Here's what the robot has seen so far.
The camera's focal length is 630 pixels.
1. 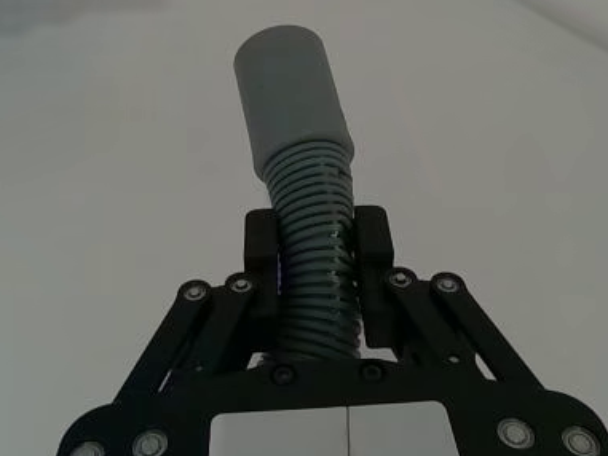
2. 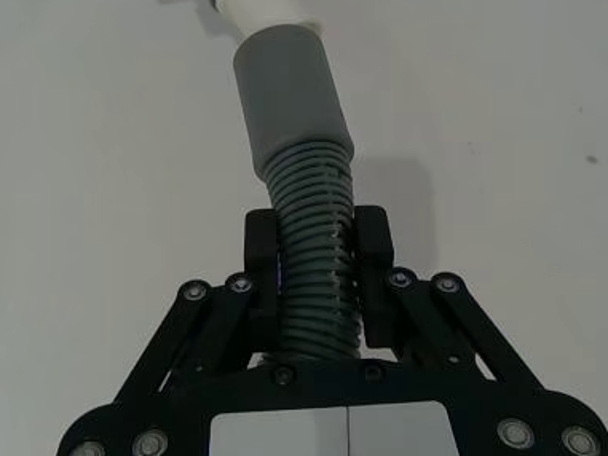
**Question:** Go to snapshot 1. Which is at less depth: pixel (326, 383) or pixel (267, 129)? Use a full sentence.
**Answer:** Of pixel (326, 383) and pixel (267, 129), the camera is closer to pixel (326, 383).

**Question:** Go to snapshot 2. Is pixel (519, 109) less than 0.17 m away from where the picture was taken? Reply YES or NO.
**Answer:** NO

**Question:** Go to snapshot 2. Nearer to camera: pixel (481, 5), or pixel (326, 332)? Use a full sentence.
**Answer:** Between pixel (326, 332) and pixel (481, 5), the nearer to the camera turns out to be pixel (326, 332).

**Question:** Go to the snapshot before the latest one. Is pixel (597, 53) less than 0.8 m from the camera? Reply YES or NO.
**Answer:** YES

